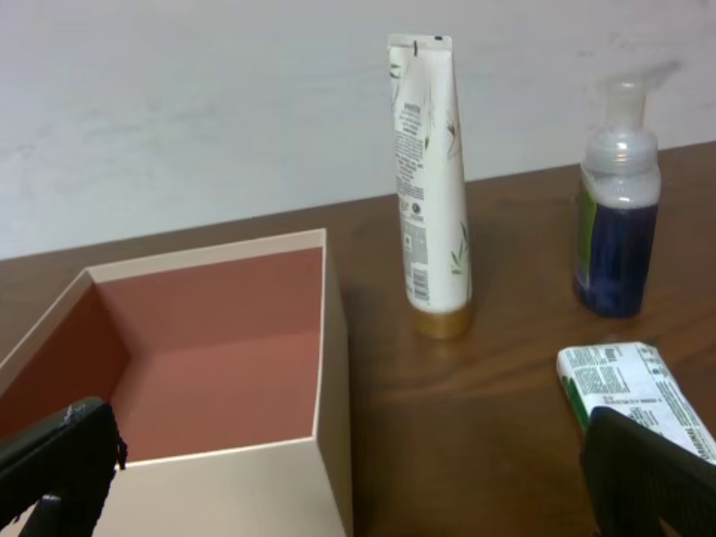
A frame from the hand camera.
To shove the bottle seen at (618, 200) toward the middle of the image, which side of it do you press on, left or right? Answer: Right
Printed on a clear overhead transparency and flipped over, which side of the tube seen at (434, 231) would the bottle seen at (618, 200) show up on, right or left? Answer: Left
